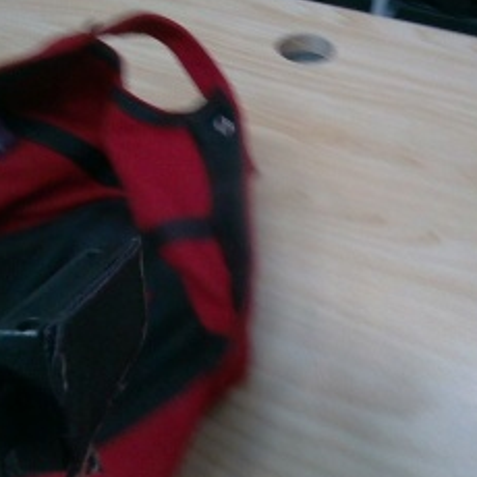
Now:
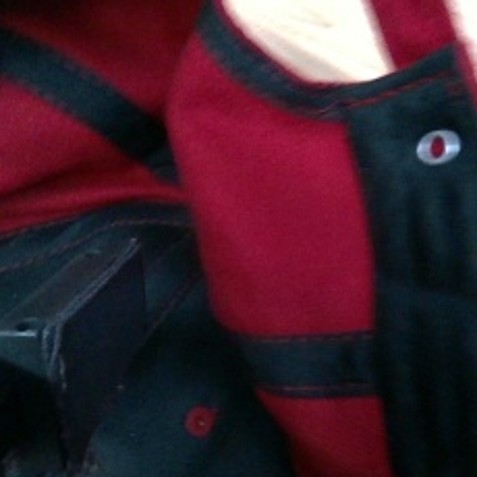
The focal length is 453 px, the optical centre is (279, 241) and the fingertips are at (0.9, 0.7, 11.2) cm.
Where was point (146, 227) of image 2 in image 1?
[106, 207]
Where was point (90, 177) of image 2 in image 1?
[71, 186]
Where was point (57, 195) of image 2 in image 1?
[55, 198]
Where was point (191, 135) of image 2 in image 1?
[117, 148]
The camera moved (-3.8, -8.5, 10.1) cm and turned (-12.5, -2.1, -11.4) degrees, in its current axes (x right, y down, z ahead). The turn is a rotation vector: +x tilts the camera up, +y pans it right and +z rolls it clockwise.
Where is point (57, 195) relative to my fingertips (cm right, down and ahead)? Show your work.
In image 1: (55, 198)
Lens distortion: small
With the camera's turn undone = (55, 198) rotated by (12.5, 2.1, 11.4) degrees = (87, 52)
Shift in y = 52 - 195 = -143 px
Pixels from centre = 52 - 241 = -189 px
Depth = (focal length · move down - pixels from centre · move ahead) / shift = (453 · (-8.5) - (-189) · 10.1) / (-143) = (-3850.5 - (-1908.9)) / (-143) = -1941.6 / (-143) = 13.6 cm
Right of the camera = (x - centre x) · depth / focal length = (57 - 279) · 13.6 / 453 = -6.7 cm
Down from the camera = (y - centre y) · depth / focal length = (195 - 241) · 13.6 / 453 = -1.4 cm
From the fingertips = (right, down, depth) - fingertips = (-6.7, -1.4, 13.6) - (0.9, 0.7, 11.2) = (-7.6, -2.1, 2.4) cm
Between the fingers? no
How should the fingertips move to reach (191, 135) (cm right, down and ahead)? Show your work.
In image 1: (117, 148)
Lens distortion: small
With the camera's turn undone = (117, 148) rotated by (12.5, 2.1, 11.4) degrees = (156, 9)
Shift in y = 9 - 135 = -126 px
Pixels from centre = 9 - 241 = -232 px
Depth = (focal length · move down - pixels from centre · move ahead) / shift = (453 · (-8.5) - (-232) · 10.1) / (-126) = (-3850.5 - (-2343.2)) / (-126) = -1507.3 / (-126) = 12.0 cm
Right of the camera = (x - centre x) · depth / focal length = (191 - 279) · 12.0 / 453 = -2.3 cm
Down from the camera = (y - centre y) · depth / focal length = (135 - 241) · 12.0 / 453 = -2.8 cm
From the fingertips = (right, down, depth) - fingertips = (-2.3, -2.8, 12.0) - (0.9, 0.7, 11.2) = (-3.2, -3.5, 0.8) cm
Between the fingers? no
